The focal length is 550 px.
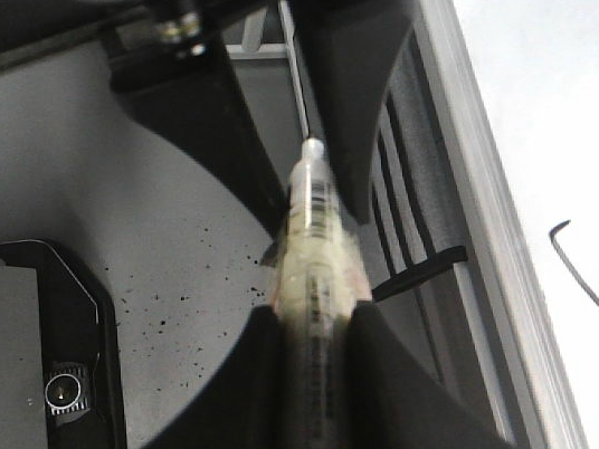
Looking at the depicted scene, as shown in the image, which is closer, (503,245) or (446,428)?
(446,428)

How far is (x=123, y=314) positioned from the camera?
3.427ft

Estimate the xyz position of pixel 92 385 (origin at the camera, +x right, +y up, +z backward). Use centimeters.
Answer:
(-32.0, -24.9, -87.7)

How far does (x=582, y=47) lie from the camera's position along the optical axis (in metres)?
0.27

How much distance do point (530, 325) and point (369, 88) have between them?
0.682ft

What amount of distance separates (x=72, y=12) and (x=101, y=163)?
1.07 meters

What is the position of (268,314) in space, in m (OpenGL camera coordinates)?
(-0.006, -0.018, -0.109)

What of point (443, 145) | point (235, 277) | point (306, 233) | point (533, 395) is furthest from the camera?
point (235, 277)

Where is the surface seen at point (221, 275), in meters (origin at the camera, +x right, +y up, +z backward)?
(-0.154, -0.101, -1.100)

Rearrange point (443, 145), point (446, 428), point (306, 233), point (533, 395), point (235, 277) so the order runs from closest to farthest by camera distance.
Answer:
point (446, 428) → point (306, 233) → point (533, 395) → point (443, 145) → point (235, 277)

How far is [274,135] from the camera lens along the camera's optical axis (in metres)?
1.19

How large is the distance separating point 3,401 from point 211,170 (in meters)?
0.71

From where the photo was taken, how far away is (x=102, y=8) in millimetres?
108

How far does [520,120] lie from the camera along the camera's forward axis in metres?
0.29

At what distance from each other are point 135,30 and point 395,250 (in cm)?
40.6

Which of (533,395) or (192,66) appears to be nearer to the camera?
(192,66)

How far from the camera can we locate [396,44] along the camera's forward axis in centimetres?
11.3

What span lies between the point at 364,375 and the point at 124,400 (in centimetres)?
100.7

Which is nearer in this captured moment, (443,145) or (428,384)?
(428,384)

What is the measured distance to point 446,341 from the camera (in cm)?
45.0

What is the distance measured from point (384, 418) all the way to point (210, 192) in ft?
3.58

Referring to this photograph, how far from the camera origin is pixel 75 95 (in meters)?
1.15

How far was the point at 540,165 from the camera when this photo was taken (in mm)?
284
